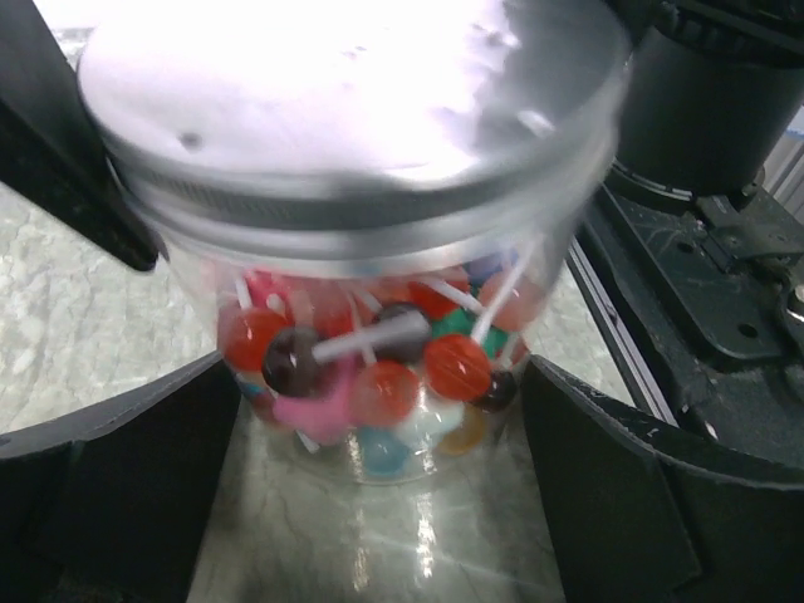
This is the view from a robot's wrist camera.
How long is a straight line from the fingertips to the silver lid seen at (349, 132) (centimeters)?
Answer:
around 10.1 cm
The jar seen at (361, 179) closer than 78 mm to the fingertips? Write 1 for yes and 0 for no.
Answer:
0
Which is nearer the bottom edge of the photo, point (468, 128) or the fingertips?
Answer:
the fingertips
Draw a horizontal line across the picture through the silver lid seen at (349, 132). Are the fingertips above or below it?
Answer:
below
